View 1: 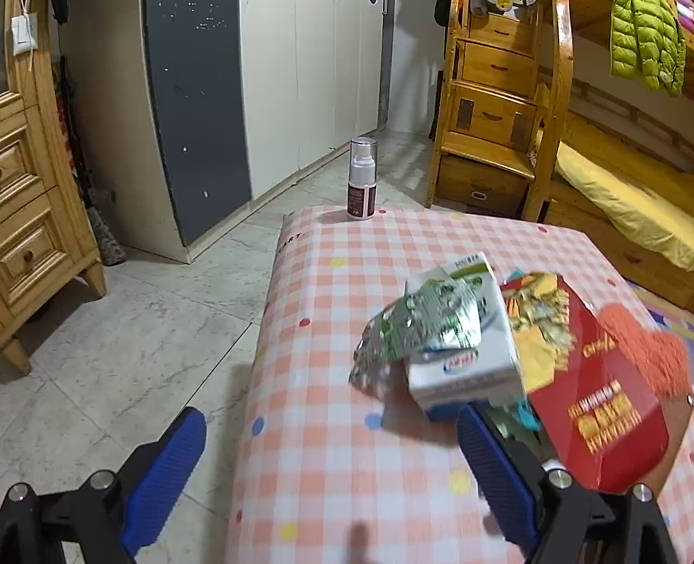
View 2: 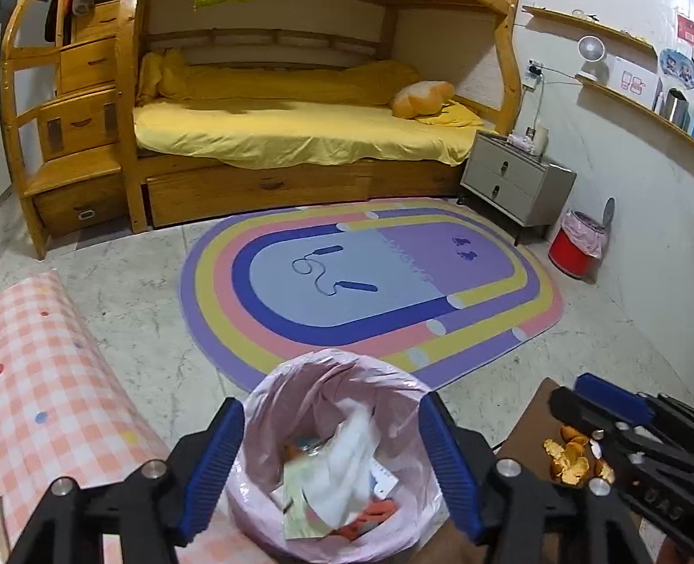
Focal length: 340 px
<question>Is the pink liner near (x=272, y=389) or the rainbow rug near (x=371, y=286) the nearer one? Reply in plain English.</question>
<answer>Should be the pink liner.</answer>
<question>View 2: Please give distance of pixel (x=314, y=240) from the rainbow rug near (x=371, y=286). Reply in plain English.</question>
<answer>I'd say 11.4 inches.</answer>
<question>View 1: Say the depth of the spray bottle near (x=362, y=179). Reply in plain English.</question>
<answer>Depth: 14.7 inches.</answer>
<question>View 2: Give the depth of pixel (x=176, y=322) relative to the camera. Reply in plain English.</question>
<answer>It's roughly 31.1 inches from the lens.</answer>
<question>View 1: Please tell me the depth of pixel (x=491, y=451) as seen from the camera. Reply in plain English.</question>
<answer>Maybe 3.1 inches.</answer>
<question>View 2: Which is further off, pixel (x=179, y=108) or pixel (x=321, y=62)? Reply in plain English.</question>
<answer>Pixel (x=321, y=62) is further away.</answer>
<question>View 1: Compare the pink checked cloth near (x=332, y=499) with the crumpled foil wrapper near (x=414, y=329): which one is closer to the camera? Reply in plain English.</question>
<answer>Going with the pink checked cloth.</answer>
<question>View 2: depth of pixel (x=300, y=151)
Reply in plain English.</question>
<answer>Pixel (x=300, y=151) sits about 46.9 inches away.</answer>
